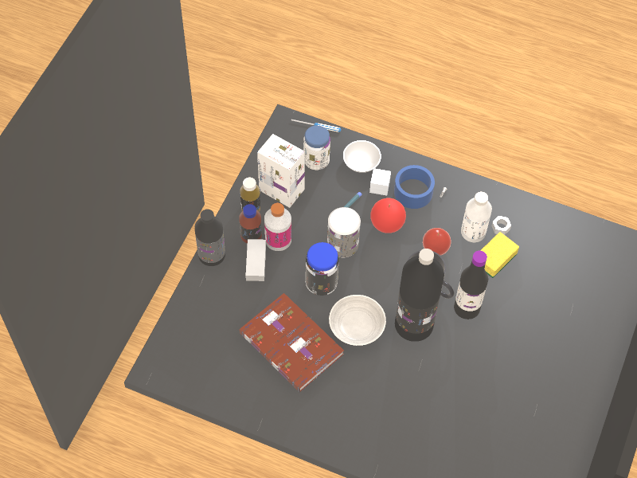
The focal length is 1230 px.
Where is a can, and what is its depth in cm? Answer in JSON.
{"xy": [344, 231], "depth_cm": 277.5}
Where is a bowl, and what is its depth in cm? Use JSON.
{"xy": [361, 156], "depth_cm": 300.9}
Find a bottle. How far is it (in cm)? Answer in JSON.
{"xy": [209, 239], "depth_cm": 274.7}
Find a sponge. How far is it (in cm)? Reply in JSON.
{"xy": [498, 253], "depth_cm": 283.7}
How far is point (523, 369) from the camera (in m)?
2.73
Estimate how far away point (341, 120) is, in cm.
386.4
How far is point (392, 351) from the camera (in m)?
2.75
